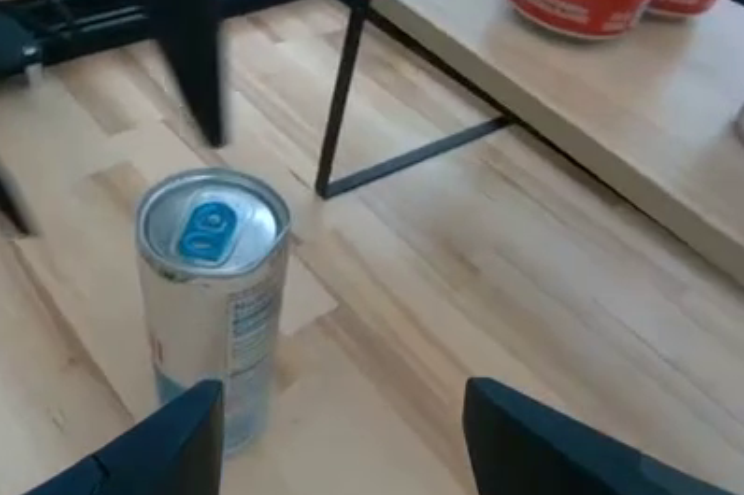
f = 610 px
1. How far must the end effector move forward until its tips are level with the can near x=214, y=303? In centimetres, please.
8.7 centimetres.
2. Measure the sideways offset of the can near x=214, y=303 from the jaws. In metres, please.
0.036 metres to the left.
